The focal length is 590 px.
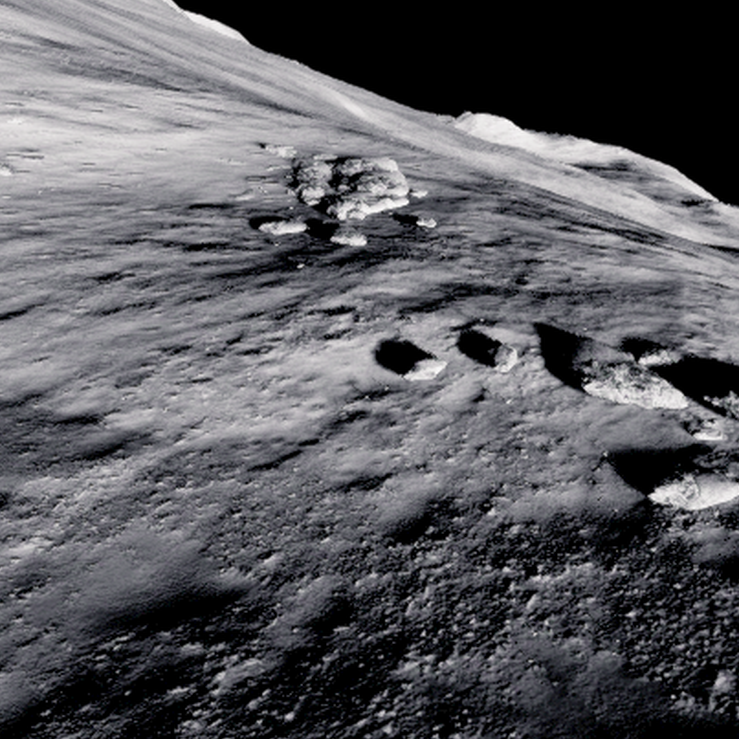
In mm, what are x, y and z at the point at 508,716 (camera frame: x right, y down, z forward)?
(1095, 2724, 4344)

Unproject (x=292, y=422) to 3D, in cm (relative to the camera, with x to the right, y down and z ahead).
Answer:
(-105, 76, 835)

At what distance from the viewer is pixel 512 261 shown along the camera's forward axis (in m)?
13.4

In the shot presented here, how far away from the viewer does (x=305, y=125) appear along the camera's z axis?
26905mm

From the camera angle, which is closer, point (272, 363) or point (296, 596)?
point (296, 596)

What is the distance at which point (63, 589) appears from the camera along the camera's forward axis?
5.93 m

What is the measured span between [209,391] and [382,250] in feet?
19.4

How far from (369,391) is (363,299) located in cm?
267

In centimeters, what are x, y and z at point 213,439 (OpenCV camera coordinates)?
(-207, 97, 816)

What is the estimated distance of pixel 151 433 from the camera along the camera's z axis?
8.34 metres

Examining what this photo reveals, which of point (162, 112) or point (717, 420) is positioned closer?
point (717, 420)

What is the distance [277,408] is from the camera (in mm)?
8614

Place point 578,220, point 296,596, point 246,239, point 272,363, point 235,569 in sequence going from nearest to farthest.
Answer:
point 296,596 < point 235,569 < point 272,363 < point 246,239 < point 578,220

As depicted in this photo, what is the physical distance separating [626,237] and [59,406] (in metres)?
17.0

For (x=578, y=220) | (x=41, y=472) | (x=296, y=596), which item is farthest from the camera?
(x=578, y=220)

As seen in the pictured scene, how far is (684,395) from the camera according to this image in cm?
826

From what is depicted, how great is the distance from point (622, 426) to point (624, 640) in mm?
3517

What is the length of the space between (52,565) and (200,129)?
20158 millimetres

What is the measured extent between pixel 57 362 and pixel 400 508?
6482 mm

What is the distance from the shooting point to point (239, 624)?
5.38 meters

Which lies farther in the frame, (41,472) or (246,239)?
(246,239)

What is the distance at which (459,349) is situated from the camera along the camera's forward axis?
957 centimetres

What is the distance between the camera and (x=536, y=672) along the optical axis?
4.66 m
